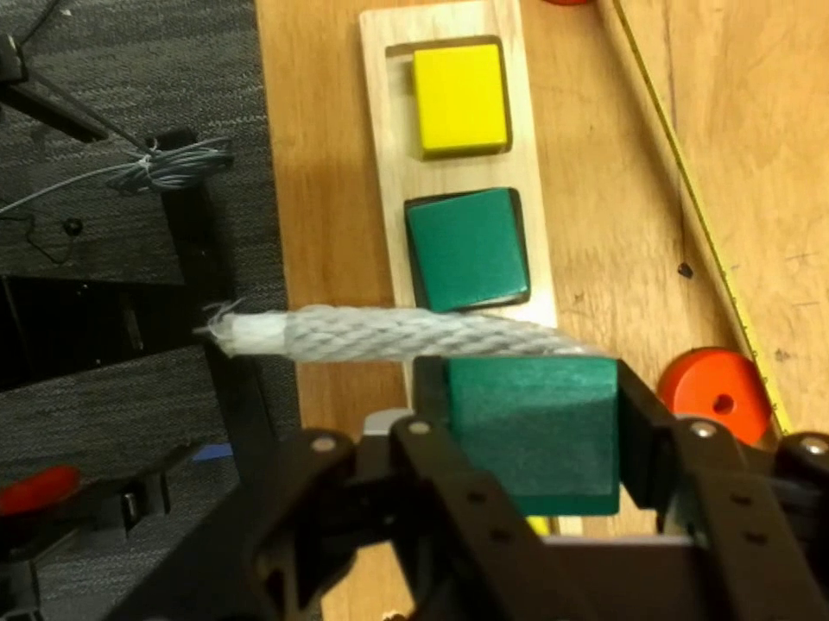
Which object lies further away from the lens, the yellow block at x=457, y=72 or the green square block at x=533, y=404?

The yellow block, I'd say.

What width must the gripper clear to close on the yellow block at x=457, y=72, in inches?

The yellow block at x=457, y=72: about 1.1 inches.

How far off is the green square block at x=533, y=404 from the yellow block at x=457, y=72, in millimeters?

Roughly 115 millimeters.

